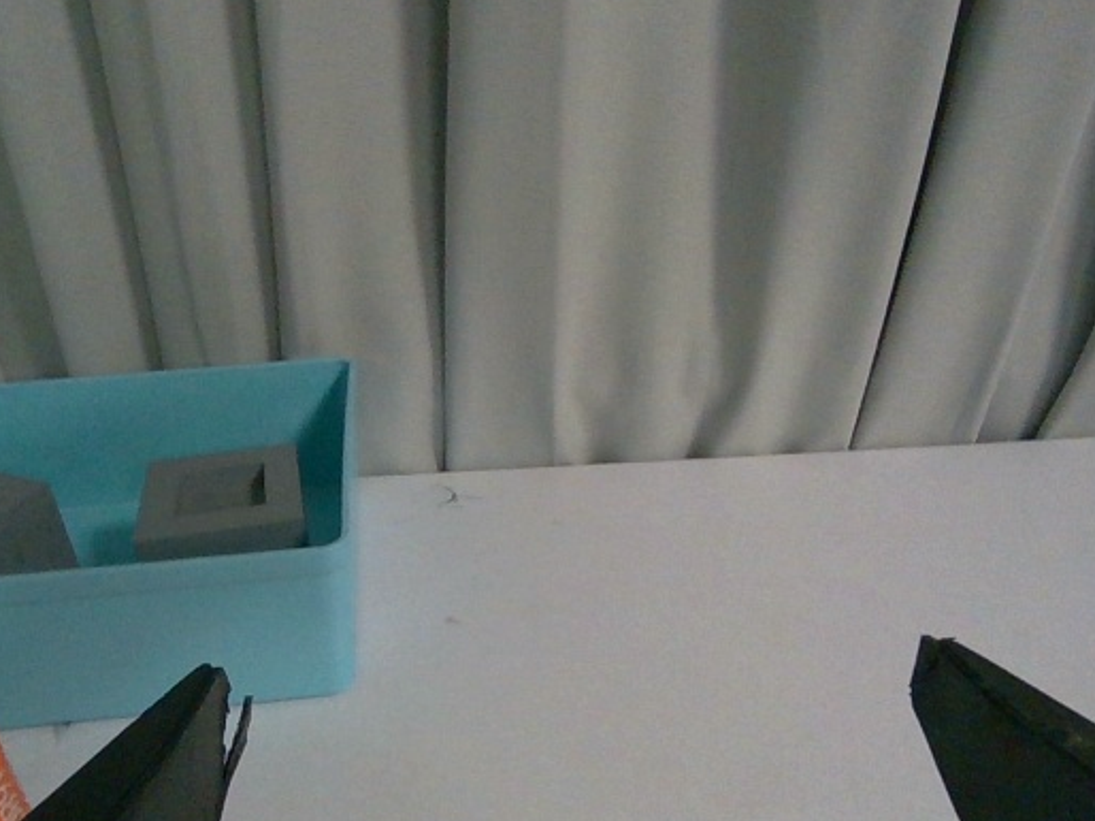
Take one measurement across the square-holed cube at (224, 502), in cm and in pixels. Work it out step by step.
Actual size ≈ 8.8 cm
Edges: (140, 512), (300, 494)
Size in the image = √((300 - 140)² + (512 - 494)²) = 161 px
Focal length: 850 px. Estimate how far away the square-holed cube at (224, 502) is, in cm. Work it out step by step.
Depth = focal length × actual size / size in the image = 850 × 8.8 / 161 = 46.5 cm
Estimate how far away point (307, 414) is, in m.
0.61
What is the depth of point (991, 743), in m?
0.09
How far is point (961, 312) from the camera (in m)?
0.60
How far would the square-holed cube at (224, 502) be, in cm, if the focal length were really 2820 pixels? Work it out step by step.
Depth = focal length × actual size / size in the image = 2820 × 8.8 / 161 = 154.1 cm
